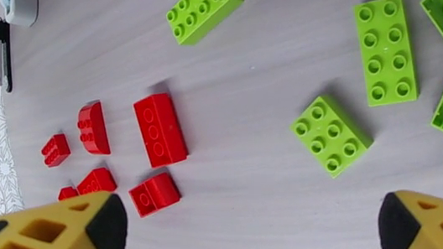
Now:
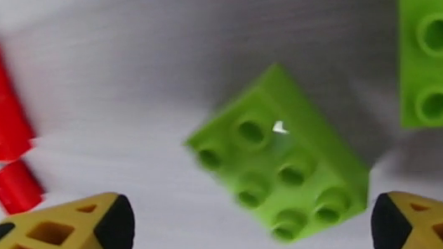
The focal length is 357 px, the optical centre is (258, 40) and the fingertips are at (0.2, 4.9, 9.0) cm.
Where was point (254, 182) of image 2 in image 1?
[318, 140]
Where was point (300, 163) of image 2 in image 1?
[336, 127]
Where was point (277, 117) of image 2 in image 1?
[326, 108]
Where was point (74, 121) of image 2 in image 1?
[222, 137]
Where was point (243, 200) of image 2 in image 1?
[313, 150]
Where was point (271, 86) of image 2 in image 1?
[322, 96]
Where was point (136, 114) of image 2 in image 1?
[259, 127]
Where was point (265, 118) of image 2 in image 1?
[322, 108]
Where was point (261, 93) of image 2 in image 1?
[320, 99]
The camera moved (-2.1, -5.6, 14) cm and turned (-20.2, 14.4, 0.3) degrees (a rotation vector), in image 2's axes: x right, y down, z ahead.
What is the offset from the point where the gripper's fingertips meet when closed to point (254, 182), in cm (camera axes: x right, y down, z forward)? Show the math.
In image 1: (318, 140)
Lens distortion: small
Corrected for the turn = (318, 140) rotated by (20.2, -14.4, -0.3) degrees = (226, 11)
Parallax in y = 11 - 182 = -171 px
Pixels from centre = 11 - 40 = -29 px
Depth = (focal length * move down - pixels from centre * move ahead) / parallax = (357 * (-5.6) - (-29) * 14) / (-171) = (-1999.2 - (-406)) / (-171) = -1593.2 / (-171) = 9.3 cm
Right of the camera ≈ -0.1 cm
Down from the camera ≈ 3.9 cm
From the fingertips = (right, down, depth) - fingertips = (-0.1, 3.9, 9.3) - (0.2, 4.9, 9.0) = (-0.3, -1.0, 0.3) cm
Would closing now pinch that exact spot? maybe
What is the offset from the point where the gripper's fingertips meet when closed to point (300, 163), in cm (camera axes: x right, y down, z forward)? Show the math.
In image 1: (336, 127)
Lens distortion: small
Corrected for the turn = (336, 127) rotated by (20.2, -14.4, -0.3) degrees = (244, -2)
Parallax in y = -2 - 163 = -165 px
Pixels from centre = -2 - 40 = -42 px
Depth = (focal length * move down - pixels from centre * move ahead) / parallax = (357 * (-5.6) - (-42) * 14) / (-165) = (-1999.2 - (-588)) / (-165) = -1411.2 / (-165) = 8.6 cm
Right of the camera ≈ 1.1 cm
Down from the camera ≈ 3.1 cm
From the fingertips = (right, down, depth) - fingertips = (1.1, 3.1, 8.6) - (0.2, 4.9, 9.0) = (0.9, -1.8, -0.4) cm
Would closing now pinch that exact spot? maybe
